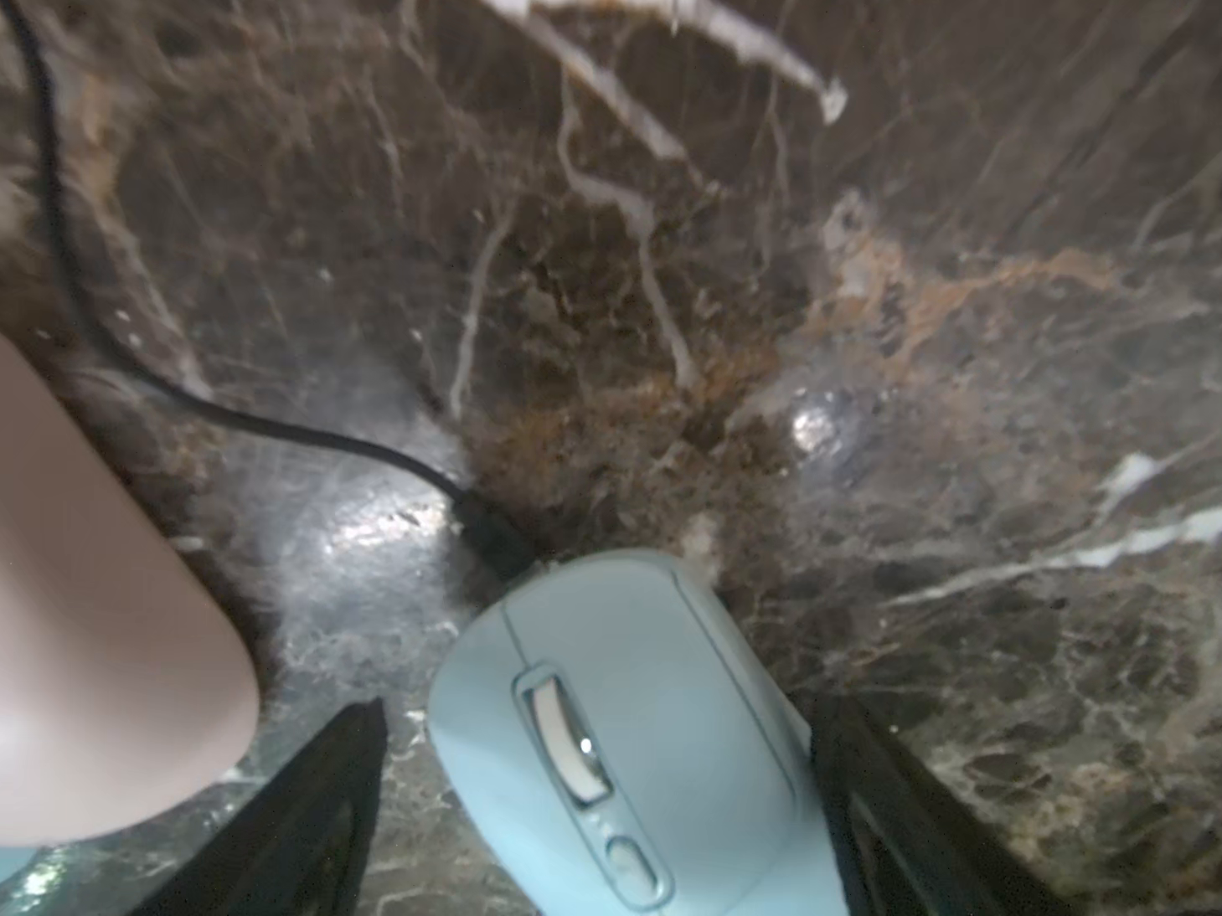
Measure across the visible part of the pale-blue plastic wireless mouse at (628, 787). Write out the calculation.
Physical size ≈ 5.2 cm
Endpoints: (509, 872), (775, 684)
Apparent size = √((775 - 509)² + (872 - 684)²) = 326 px
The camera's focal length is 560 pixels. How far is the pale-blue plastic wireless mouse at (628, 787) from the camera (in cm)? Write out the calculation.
Distance from the camera = focal length × physical size / apparent size = 560 × 5.2 / 326 = 8.9 cm
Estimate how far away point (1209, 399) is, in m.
0.096
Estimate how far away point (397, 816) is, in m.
0.136
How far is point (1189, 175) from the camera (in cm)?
8.5
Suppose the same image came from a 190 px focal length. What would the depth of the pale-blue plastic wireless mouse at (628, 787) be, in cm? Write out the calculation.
Distance from the camera = focal length × physical size / apparent size = 190 × 5.2 / 326 = 3.0 cm
